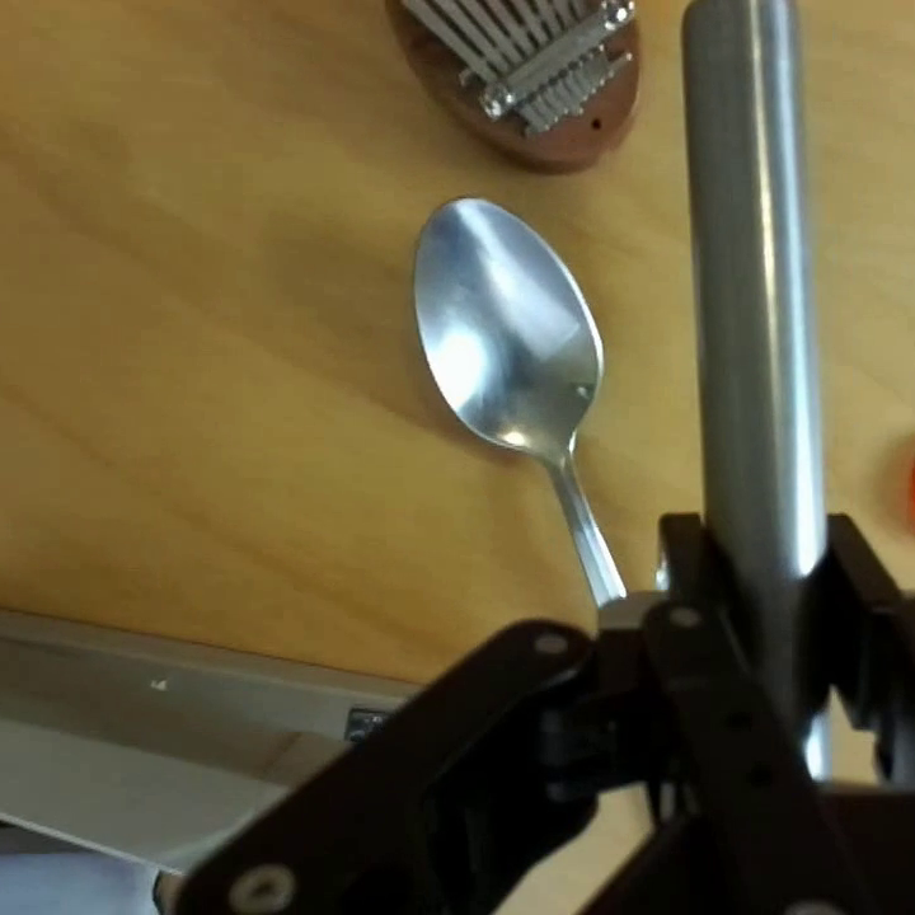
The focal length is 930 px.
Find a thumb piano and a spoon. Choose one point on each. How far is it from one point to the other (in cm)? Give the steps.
Thumb piano: at (552, 76), depth: about 21.8 cm
Spoon: at (505, 324), depth: about 22.8 cm
Difference in the image plane: about 5.8 cm
Depth difference = 22.8 - 21.8 = 1.0 cm
Total distance = sqrt(difference in the image plane^2 + depth difference^2) = sqrt(5.8^2 + 1.0^2) = 5.9 cm
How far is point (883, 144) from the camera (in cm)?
23.8
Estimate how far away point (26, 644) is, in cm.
23.1
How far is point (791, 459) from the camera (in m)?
0.144
